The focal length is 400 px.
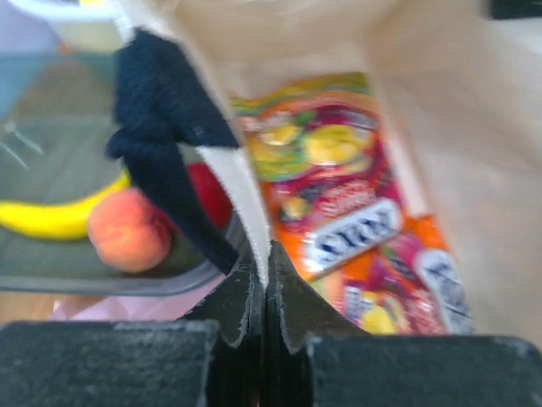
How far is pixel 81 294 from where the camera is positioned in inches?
13.08

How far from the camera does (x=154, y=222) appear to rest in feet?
1.23

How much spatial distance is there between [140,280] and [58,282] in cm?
7.1

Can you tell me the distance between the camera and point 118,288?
13.02 inches

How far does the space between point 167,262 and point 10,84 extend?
0.956ft

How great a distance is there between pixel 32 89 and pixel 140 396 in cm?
55.9

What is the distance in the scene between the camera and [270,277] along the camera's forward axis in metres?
0.10

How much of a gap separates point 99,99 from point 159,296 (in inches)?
11.60

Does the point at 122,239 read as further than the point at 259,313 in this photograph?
Yes

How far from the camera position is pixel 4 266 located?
1.391 ft

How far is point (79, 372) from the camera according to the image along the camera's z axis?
0.03 metres

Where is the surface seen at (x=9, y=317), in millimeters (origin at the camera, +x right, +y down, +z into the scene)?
(-272, 118, 405)

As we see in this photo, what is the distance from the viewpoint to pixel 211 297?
92mm

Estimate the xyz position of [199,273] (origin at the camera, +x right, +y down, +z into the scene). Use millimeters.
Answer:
(-61, 59, 334)

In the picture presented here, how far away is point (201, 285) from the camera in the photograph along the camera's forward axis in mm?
334

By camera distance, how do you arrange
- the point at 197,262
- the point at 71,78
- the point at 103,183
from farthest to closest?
the point at 71,78
the point at 103,183
the point at 197,262

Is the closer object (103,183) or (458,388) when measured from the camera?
(458,388)

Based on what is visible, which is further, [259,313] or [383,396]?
[259,313]

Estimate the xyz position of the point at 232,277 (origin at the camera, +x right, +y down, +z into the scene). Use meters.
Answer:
(-0.010, 0.020, 0.105)

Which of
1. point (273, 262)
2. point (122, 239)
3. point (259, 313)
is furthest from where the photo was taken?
point (122, 239)

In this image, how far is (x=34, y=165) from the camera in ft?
1.54

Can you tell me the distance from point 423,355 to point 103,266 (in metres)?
0.43
